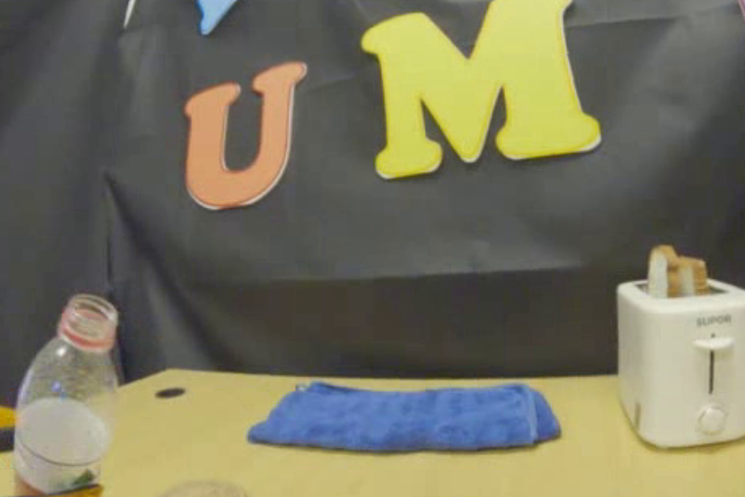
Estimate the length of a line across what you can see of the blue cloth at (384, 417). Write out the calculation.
Real span ≈ 35.6 cm
Edge pixels: (268, 416), (557, 419)
Span in pixels = √((557 − 268)² + (419 − 416)²) = 289 px
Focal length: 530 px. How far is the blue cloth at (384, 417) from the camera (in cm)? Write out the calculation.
Depth = focal length × real span / span in pixels = 530 × 35.6 / 289 = 65.3 cm
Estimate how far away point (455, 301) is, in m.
0.856
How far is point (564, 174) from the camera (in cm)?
73.3
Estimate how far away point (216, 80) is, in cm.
107.7
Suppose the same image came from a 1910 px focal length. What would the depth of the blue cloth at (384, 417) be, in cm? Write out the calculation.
Depth = focal length × real span / span in pixels = 1910 × 35.6 / 289 = 235.3 cm
